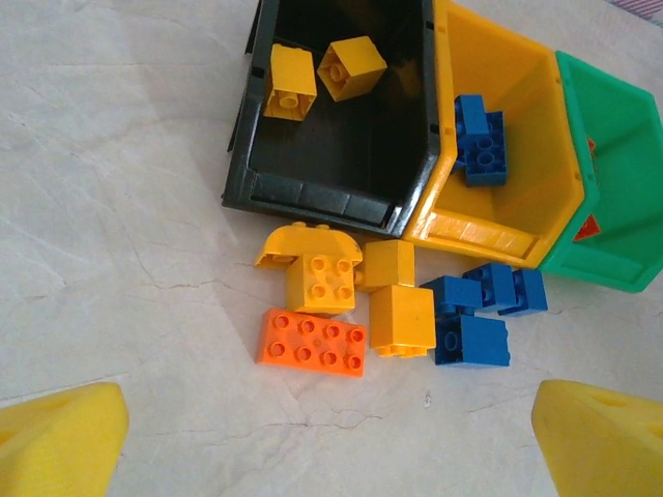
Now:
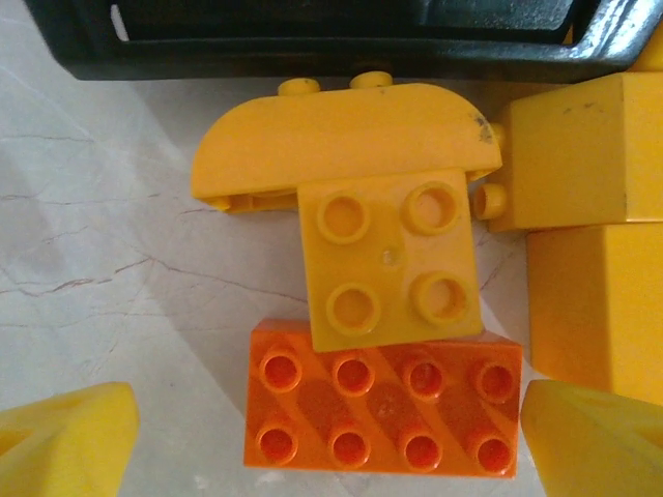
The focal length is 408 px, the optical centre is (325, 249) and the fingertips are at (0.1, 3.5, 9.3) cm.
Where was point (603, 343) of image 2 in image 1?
[390, 325]
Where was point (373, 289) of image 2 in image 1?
[325, 287]
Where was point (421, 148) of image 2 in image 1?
[339, 250]
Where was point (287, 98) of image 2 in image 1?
[297, 227]
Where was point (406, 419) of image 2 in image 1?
[325, 346]
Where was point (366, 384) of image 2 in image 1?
[313, 330]
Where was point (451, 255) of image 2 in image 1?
[347, 281]
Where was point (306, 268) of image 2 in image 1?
[304, 278]
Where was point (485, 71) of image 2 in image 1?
[358, 231]
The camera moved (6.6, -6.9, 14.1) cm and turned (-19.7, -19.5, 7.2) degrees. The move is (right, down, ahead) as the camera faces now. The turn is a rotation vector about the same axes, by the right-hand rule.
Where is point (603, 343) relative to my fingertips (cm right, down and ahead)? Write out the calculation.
Match in image 1: (390, 325)
Lens distortion: small
Corrected for the turn = (390, 325) rotated by (19.7, 19.5, -7.2) degrees = (549, 163)
Disparity in y = 163 - 343 = -180 px
Pixels from centre = 163 - 249 = -86 px
Depth = (focal length · move down - pixels from centre · move ahead) / disparity = (408 · (-6.9) - (-86) · 14.1) / (-180) = (-2815.2 - (-1212.6)) / (-180) = -1602.6 / (-180) = 8.9 cm
Right of the camera = (x - centre x) · depth / focal length = (603 - 325) · 8.9 / 408 = 6.1 cm
Down from the camera = (y - centre y) · depth / focal length = (343 - 249) · 8.9 / 408 = 2.1 cm
Offset = (right, down, depth) - fingertips = (6.1, 2.1, 8.9) - (0.1, 3.5, 9.3) = (6.0, -1.4, -0.4) cm
Would closing now pinch that exact spot? no
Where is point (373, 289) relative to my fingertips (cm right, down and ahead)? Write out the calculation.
Match in image 1: (325, 287)
Lens distortion: small
Corrected for the turn = (325, 287) rotated by (19.7, 19.5, -7.2) degrees = (469, 131)
Disparity in y = 131 - 289 = -158 px
Pixels from centre = 131 - 249 = -118 px
Depth = (focal length · move down - pixels from centre · move ahead) / disparity = (408 · (-6.9) - (-118) · 14.1) / (-158) = (-2815.2 - (-1663.8)) / (-158) = -1151.4 / (-158) = 7.3 cm
Right of the camera = (x - centre x) · depth / focal length = (373 - 325) · 7.3 / 408 = 0.9 cm
Down from the camera = (y - centre y) · depth / focal length = (289 - 249) · 7.3 / 408 = 0.7 cm
Offset = (right, down, depth) - fingertips = (0.9, 0.7, 7.3) - (0.1, 3.5, 9.3) = (0.8, -2.8, -2.0) cm
Would closing now pinch that exact spot? no
